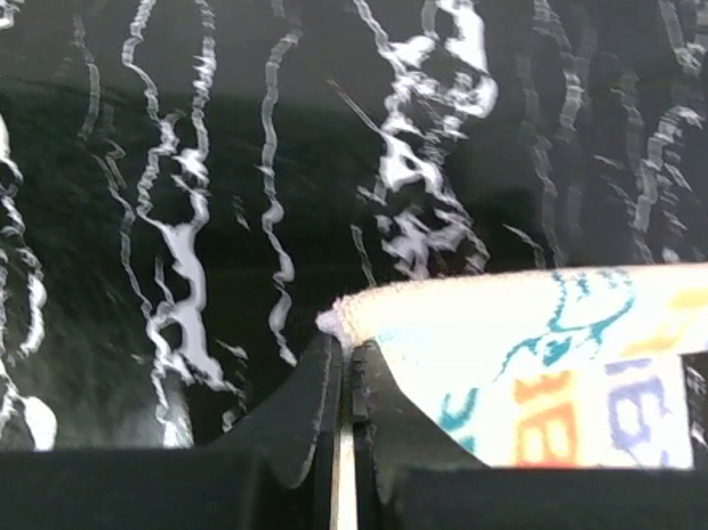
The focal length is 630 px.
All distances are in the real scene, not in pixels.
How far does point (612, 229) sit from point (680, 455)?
135mm

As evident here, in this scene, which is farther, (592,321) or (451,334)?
(592,321)

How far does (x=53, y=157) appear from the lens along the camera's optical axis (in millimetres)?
216

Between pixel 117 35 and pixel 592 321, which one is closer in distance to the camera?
pixel 592 321

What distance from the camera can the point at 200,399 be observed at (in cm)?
23.6

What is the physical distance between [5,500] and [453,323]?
13.6cm

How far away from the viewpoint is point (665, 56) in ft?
1.120

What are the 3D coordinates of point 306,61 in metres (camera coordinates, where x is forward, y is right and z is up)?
(0.254, -0.019, 0.083)

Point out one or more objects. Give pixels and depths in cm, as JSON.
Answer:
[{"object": "towel", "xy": [547, 367], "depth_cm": 20.2}]

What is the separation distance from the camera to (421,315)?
0.155 metres

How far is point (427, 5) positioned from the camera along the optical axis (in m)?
0.278

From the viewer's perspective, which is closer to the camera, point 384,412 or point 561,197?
point 384,412

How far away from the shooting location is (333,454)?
0.272 ft

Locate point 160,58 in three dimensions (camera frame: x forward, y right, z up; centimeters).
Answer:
(23.1, -7.1, 7.6)

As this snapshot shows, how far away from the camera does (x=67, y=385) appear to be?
21.7cm

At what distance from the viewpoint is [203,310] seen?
0.237m

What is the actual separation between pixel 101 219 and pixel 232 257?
1.93 inches

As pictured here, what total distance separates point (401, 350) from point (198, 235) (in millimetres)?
112
